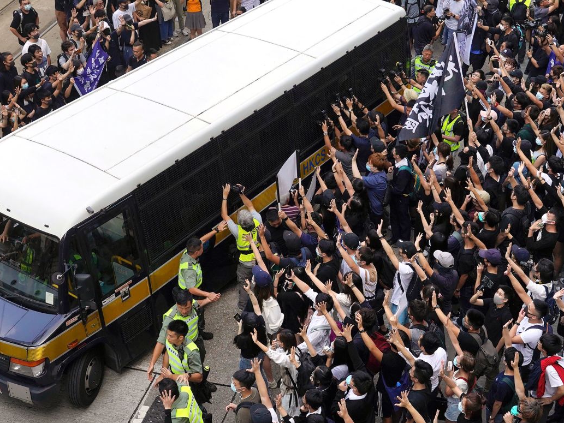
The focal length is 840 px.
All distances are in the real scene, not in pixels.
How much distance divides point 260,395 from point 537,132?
19.9 feet

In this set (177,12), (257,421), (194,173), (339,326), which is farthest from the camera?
(177,12)

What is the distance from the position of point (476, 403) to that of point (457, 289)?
2.74 meters

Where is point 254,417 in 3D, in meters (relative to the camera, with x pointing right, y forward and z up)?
(-0.23, 7.10, -1.75)

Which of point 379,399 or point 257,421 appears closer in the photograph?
point 257,421

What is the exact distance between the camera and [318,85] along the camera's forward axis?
12.0m

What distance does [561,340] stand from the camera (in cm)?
903

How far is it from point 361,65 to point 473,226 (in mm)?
4162

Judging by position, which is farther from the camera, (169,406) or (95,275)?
(95,275)

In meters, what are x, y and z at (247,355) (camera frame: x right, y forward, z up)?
(-0.36, 8.79, -1.52)

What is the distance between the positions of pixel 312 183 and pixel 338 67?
1973 mm

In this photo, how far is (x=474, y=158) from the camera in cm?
1177

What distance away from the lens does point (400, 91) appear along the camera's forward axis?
1367 centimetres

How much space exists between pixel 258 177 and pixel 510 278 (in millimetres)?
3902

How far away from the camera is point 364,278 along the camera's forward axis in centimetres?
912

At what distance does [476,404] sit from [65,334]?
14.8 feet

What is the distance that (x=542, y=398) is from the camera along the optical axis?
8.10 metres

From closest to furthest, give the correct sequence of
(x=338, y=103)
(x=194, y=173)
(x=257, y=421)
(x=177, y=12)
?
(x=257, y=421)
(x=194, y=173)
(x=338, y=103)
(x=177, y=12)

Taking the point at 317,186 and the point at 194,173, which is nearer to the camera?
the point at 194,173

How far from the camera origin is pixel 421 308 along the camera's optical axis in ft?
27.0

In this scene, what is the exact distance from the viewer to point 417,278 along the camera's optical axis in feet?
30.4

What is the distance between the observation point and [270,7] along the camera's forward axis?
13.4m

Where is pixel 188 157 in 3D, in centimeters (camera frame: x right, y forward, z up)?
(-112, 1007, 65)
